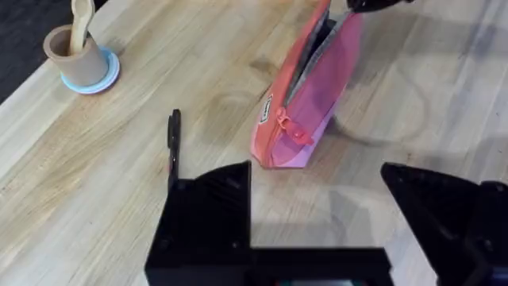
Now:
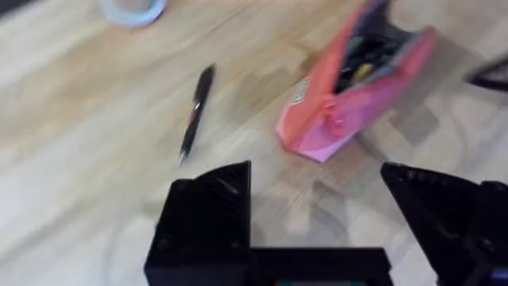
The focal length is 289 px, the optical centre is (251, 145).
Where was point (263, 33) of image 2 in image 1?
[217, 63]
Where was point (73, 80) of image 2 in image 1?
[55, 163]
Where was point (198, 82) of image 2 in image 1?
[167, 128]
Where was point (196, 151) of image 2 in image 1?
hidden
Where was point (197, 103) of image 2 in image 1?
[171, 150]
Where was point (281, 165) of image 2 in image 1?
[267, 182]
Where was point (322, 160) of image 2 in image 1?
[303, 166]
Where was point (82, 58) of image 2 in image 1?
[58, 140]
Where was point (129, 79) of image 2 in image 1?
[105, 145]
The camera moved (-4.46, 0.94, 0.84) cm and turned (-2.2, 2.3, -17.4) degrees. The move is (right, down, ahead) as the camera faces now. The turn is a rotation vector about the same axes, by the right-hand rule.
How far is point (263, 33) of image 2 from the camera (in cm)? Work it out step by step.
Match in image 1: (217, 63)
Lens distortion: small
Without the rotation = (217, 63) rotated by (2.2, -2.3, 17.4) degrees = (233, 42)
Shift in x = 233 - 263 = -30 px
Pixels from centre = 233 - 251 = -18 px
Depth = (focal length * move right - pixels from centre * move ahead) / shift = (289 * (-4.46) - (-18) * 0.84) / (-30) = (-1288.94 - (-15.12)) / (-30) = -1273.82 / (-30) = 42.5 cm
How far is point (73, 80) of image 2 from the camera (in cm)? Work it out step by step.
Match in image 1: (55, 163)
Lens distortion: small
Without the rotation = (55, 163) rotated by (2.2, -2.3, 17.4) degrees = (43, 89)
Shift in x = 43 - 73 = -30 px
Pixels from centre = 43 - 251 = -208 px
Depth = (focal length * move right - pixels from centre * move ahead) / shift = (289 * (-4.46) - (-208) * 0.84) / (-30) = (-1288.94 - (-174.72)) / (-30) = -1114.22 / (-30) = 37.1 cm
